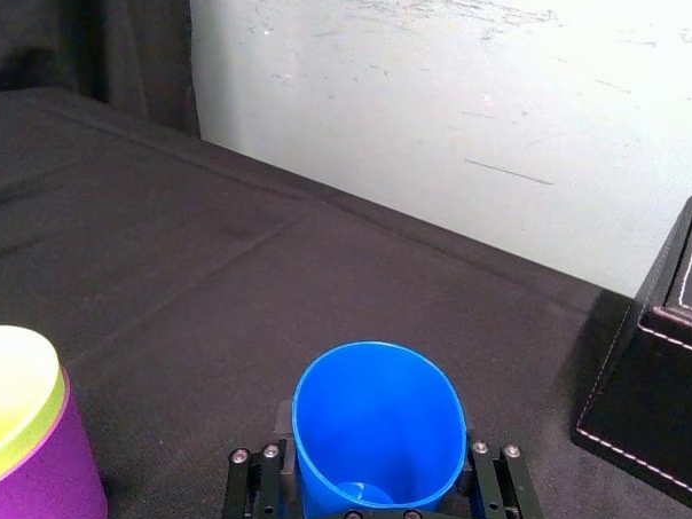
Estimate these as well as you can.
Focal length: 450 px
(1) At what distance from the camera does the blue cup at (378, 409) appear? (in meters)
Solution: Around 0.182 m.
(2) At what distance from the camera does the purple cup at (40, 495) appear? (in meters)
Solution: Around 0.143 m.
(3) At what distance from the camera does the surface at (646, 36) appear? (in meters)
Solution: Around 0.458 m.
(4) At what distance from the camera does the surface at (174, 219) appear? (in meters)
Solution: Around 0.402 m.
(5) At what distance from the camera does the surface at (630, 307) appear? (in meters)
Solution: Around 0.303 m.
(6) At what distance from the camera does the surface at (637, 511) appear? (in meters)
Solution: Around 0.207 m.
